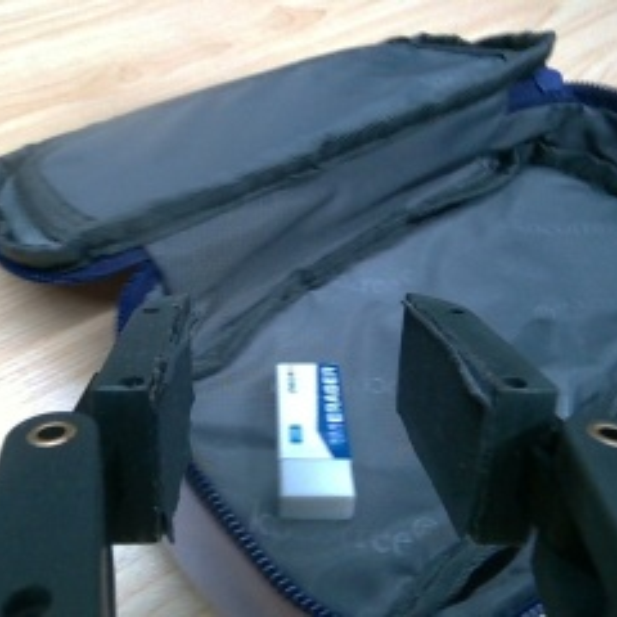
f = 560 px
### To grasp the white eraser, what opening width is needed? Tell me briefly.
The span of the white eraser from edge to edge is 18 mm.

### What's the range from the camera to the white eraser? Tell me briefly.
The white eraser is at a depth of 146 mm.

### I'd like the distance from the camera to the pouch. Tell me briefly.
The depth of the pouch is 187 mm.

